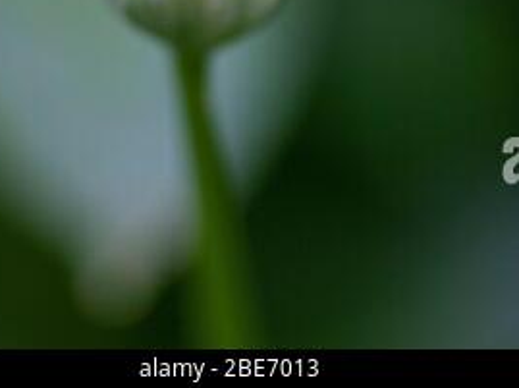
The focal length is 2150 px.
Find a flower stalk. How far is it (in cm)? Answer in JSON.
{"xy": [217, 224], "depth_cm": 15.2}
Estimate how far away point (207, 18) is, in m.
0.134
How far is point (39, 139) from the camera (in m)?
0.166
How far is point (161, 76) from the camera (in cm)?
17.0
